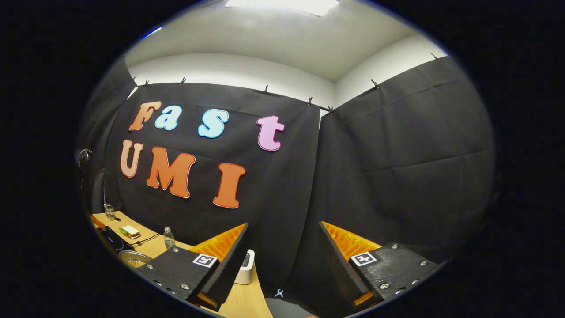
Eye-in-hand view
Q1. depth of the point at (280,205)
A rough figure will do. Spell it out.
A1. thirty-four inches

Q2. is the point at (310,120) closer than 20 inches to the camera
Yes or no?
A2. no

Q3. please estimate depth for the point at (267,120)
A rough figure will do. Spell it out.
A3. thirty-three inches

